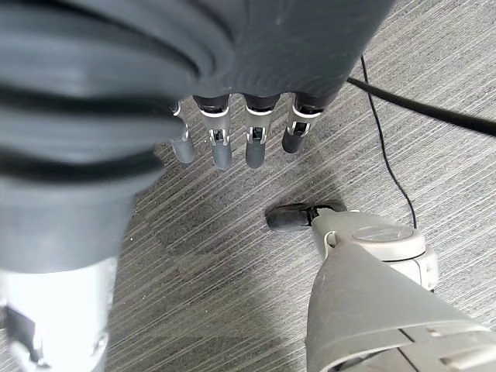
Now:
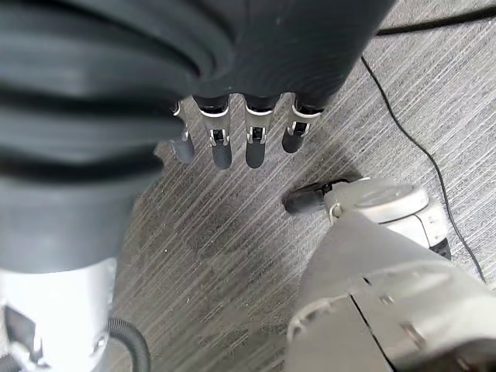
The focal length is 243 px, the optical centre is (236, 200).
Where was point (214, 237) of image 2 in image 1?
[187, 235]
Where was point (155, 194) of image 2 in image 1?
hidden
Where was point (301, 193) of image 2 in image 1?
[286, 210]
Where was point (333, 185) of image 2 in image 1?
[319, 210]
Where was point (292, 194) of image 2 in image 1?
[276, 209]
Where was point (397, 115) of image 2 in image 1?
[389, 157]
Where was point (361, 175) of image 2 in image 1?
[344, 205]
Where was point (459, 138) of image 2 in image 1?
[438, 191]
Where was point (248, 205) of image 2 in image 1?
[230, 210]
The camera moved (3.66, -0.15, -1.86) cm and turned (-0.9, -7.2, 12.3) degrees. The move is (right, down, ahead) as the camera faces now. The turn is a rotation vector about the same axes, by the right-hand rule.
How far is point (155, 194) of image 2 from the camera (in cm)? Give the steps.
Match in image 1: hidden, so can't triangulate
Estimated depth ≈ 72.6 cm
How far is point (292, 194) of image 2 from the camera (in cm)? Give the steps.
Match in image 1: (276, 209)
Lens distortion: small
With the camera's turn undone = (276, 209) rotated by (0.9, 7.2, -12.3) degrees = (309, 193)
Disparity in x = 309 − 292 = 17 px
Pixels from centre = 309 − 236 = 73 px
Depth = (focal length × move right − pixels from centre × move ahead) ÷ disparity = (243 × 3.66 − 73 × (-1.86)) ÷ 17 = (889.38 − (-135.78)) ÷ 17 = 1025.16 ÷ 17 = 60.3 cm
